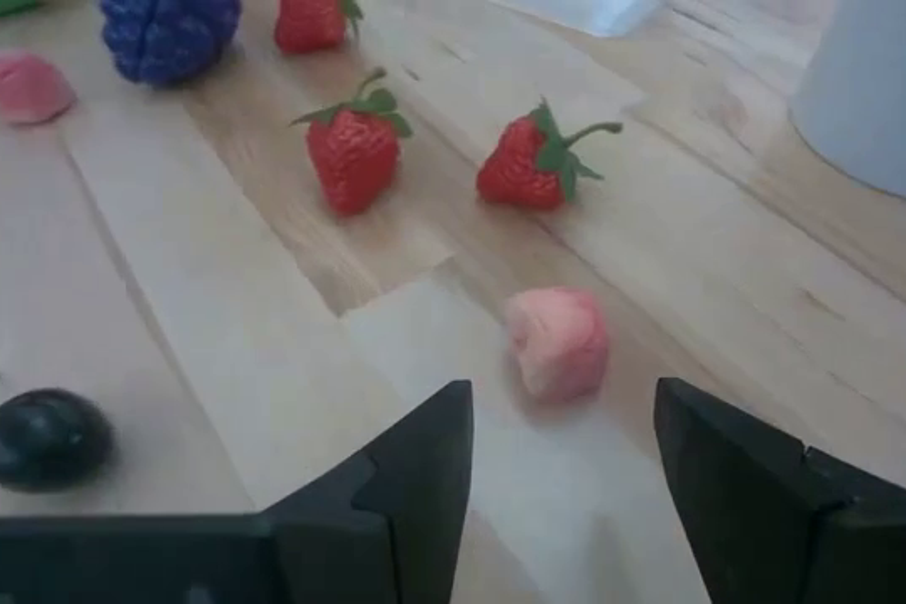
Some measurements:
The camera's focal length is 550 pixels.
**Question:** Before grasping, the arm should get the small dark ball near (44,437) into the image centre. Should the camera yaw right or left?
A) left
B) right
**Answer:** A

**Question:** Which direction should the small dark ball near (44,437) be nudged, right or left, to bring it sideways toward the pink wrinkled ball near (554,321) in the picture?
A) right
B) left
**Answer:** A

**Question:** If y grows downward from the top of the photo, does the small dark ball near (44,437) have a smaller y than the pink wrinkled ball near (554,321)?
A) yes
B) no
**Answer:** B

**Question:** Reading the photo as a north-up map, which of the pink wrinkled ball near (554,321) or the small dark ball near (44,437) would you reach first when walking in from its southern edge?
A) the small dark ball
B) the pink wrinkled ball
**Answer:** A

